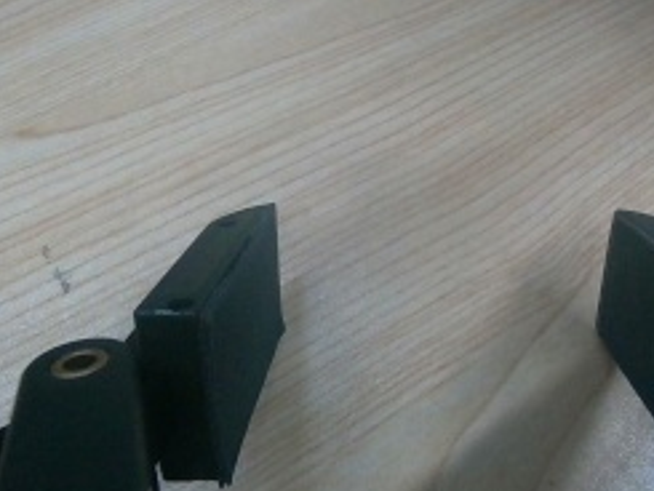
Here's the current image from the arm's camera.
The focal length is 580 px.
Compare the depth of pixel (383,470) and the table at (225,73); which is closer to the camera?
pixel (383,470)
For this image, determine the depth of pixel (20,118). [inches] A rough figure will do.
5 inches
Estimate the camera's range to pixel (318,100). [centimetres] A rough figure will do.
13 centimetres
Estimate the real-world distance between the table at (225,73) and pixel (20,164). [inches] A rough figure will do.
2 inches
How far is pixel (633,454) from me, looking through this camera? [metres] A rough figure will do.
0.10 metres
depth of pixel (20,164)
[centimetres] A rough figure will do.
13 centimetres
